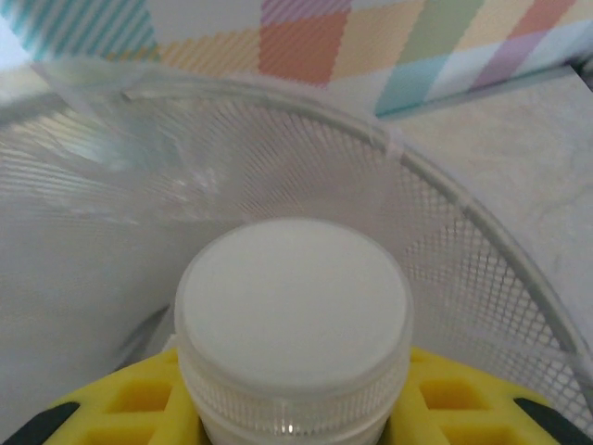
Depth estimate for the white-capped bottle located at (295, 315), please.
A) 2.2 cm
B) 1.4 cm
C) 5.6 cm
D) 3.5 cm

C) 5.6 cm

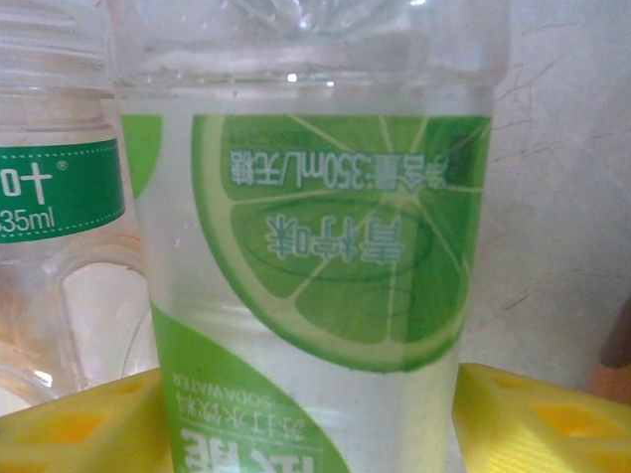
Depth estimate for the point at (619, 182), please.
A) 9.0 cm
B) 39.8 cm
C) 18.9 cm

A) 9.0 cm

